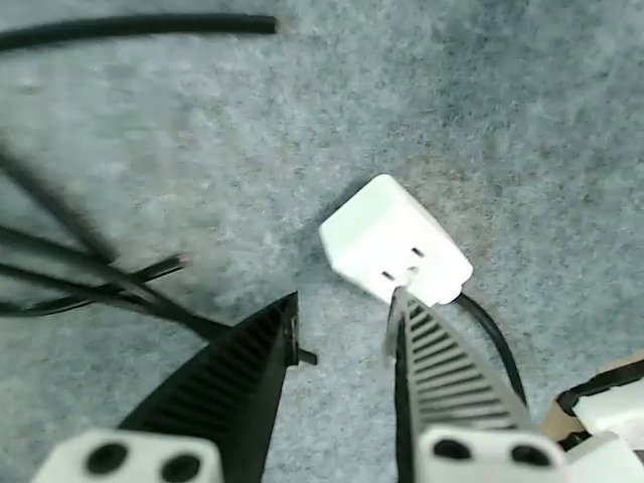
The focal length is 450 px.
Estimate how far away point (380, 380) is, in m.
0.200
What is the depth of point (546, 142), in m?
0.149
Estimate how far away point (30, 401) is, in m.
0.181
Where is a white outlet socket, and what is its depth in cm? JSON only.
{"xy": [395, 242], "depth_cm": 13.7}
